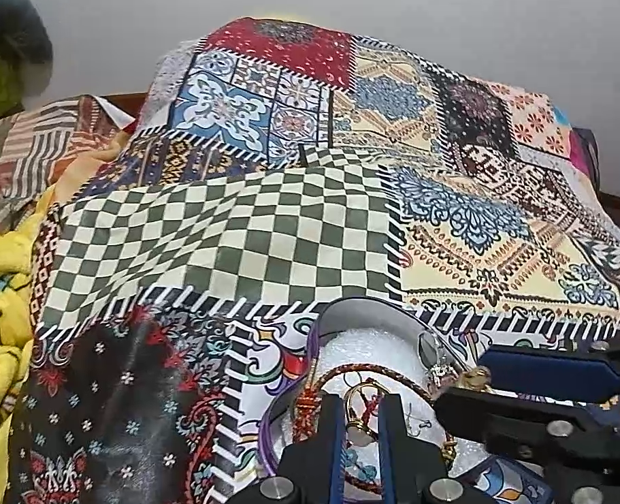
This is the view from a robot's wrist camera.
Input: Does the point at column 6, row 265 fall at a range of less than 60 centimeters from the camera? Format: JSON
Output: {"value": true}
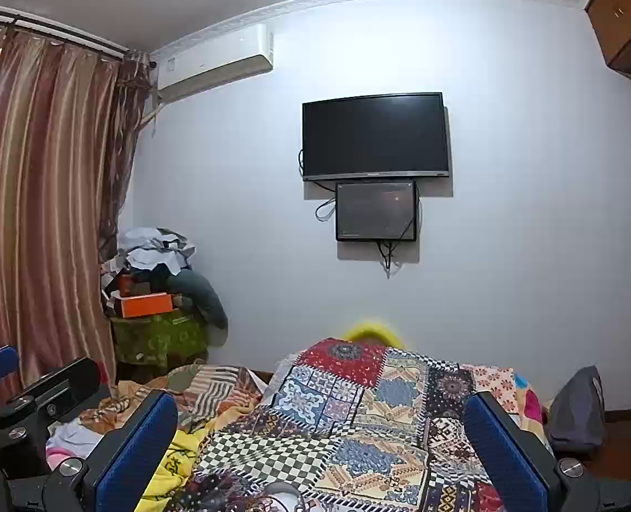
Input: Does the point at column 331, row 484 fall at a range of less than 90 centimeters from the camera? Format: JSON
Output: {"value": true}
